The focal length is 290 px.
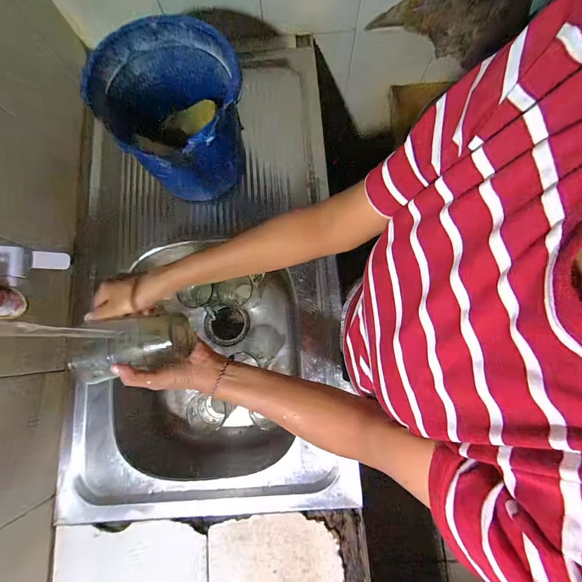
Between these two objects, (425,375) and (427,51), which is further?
(427,51)

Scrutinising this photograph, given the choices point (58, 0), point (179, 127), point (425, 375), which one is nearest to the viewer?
point (425, 375)

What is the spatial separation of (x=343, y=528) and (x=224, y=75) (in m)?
0.767

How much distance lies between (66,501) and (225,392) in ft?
1.290

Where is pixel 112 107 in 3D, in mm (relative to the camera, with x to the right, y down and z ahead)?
(-292, -300, 475)

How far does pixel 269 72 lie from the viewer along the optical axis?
26.11 inches

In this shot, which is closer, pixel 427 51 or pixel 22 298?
pixel 22 298

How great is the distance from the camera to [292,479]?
0.486 m

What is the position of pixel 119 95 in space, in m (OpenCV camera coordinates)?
(-0.281, -0.321, 0.478)

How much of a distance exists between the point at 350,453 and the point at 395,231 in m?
0.242

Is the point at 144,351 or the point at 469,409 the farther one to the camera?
the point at 144,351

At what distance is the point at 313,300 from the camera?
544mm

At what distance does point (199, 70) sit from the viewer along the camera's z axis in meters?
0.493

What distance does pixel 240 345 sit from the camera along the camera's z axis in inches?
27.39

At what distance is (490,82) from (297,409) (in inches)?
13.39

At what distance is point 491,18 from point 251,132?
0.597 metres

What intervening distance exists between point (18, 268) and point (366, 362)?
461mm

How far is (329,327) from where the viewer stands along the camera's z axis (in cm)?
52.9

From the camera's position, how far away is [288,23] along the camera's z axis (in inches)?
25.32

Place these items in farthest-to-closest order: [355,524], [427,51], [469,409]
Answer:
1. [427,51]
2. [355,524]
3. [469,409]

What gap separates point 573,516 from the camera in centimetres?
14.4

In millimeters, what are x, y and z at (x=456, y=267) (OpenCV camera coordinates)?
(124, -18, 218)

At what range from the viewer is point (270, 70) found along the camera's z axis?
661 mm
